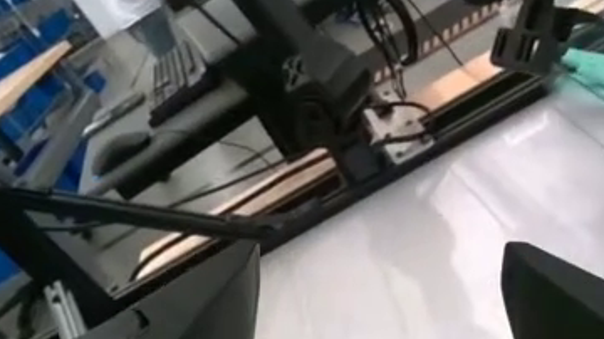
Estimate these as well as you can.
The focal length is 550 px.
Operator: Of pixel (218, 49) and pixel (61, 131), which is a longer way from the camera?
Robot: pixel (61, 131)
Operator: What's the camera depth reading for pixel (140, 183)? Measure in centimetres. Leave out the unit.
Robot: 96.2
Operator: Compared with pixel (380, 338), is pixel (207, 292) farther from the camera? True or false?
Robot: false
Operator: Range to pixel (489, 89)? Measure in centimetres. Leave out the unit.
Robot: 65.5
Operator: distance from camera to pixel (546, 319)? Measure in centimetres. Leave out the unit.
Robot: 8.9
Operator: If I drew a straight line from pixel (489, 89) to pixel (380, 338), how long would it be? Measure in centimetres. Leave out the unit.
Robot: 35.2
